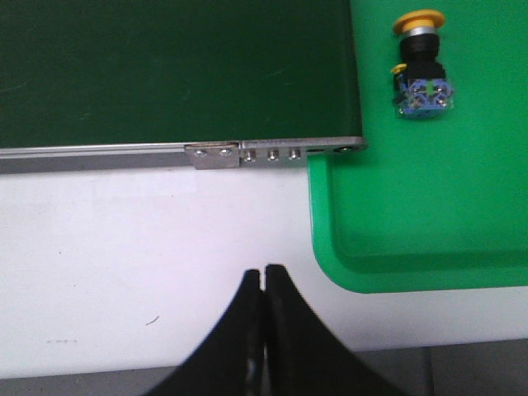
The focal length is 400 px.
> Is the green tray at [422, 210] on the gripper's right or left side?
Right.
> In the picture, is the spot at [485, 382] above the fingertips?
No.
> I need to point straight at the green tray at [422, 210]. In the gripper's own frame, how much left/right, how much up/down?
12.1 cm to the right, then 5.4 cm down.
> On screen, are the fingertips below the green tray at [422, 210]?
Yes.
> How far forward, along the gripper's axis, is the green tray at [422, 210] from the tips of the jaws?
18.5 cm.
